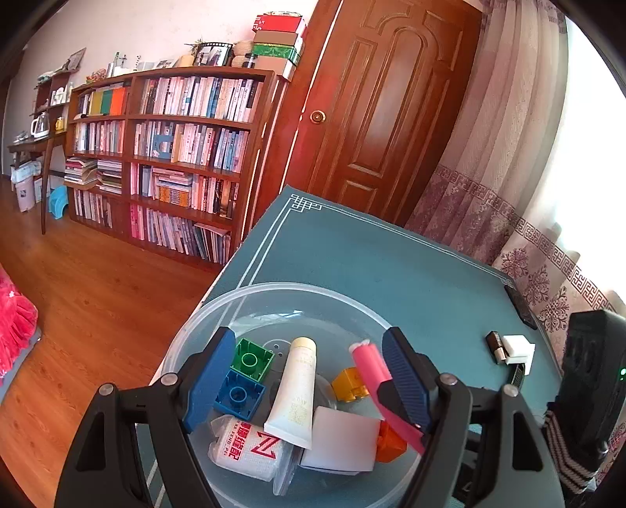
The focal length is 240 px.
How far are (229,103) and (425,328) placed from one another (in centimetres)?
114.9

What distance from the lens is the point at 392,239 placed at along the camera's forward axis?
506 mm

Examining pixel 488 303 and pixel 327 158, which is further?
pixel 327 158

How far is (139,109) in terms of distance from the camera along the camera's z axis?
2.849ft

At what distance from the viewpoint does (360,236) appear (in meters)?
0.466

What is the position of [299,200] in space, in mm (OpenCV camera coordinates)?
(-22, -152, 531)

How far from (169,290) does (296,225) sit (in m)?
0.999

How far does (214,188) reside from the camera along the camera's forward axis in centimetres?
111.1

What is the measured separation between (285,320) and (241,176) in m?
0.964

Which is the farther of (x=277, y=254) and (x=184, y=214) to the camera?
(x=184, y=214)

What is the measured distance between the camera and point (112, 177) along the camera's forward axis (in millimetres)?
1051

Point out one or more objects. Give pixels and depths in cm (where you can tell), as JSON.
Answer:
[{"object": "teal mat", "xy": [391, 266], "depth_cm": 40.8}, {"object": "clear bowl", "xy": [204, 313]}, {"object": "white tube", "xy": [295, 391], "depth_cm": 15.4}, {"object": "lipstick", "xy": [495, 346], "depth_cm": 28.9}]

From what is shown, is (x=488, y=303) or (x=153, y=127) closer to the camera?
(x=488, y=303)

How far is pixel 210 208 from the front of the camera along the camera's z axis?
116.8 centimetres

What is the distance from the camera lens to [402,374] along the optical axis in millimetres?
85

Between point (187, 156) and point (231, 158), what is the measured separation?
248mm

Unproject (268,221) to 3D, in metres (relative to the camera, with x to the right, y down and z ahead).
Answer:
(-0.069, -0.080, 0.412)

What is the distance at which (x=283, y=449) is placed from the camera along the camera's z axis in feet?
0.393
